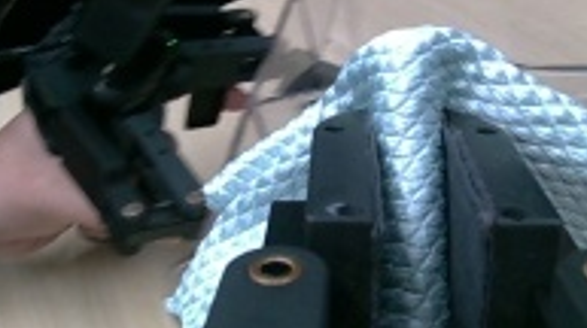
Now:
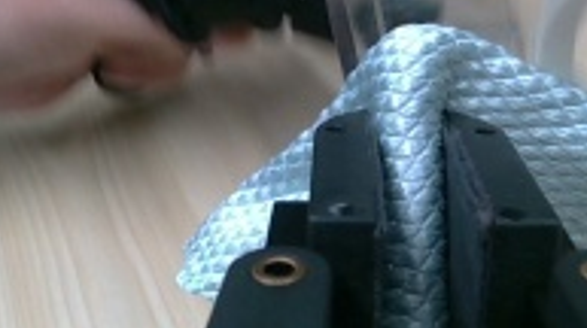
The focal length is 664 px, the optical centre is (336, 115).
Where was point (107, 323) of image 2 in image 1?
out of view
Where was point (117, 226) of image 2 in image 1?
out of view
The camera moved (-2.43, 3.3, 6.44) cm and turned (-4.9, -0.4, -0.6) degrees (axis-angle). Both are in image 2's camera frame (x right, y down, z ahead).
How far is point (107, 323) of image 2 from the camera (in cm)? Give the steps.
Same point in image 1: out of view, so can't triangulate
Depth ≈ 21.5 cm
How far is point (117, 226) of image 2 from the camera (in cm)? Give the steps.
Same point in image 1: out of view, so can't triangulate
Depth ≈ 24.6 cm
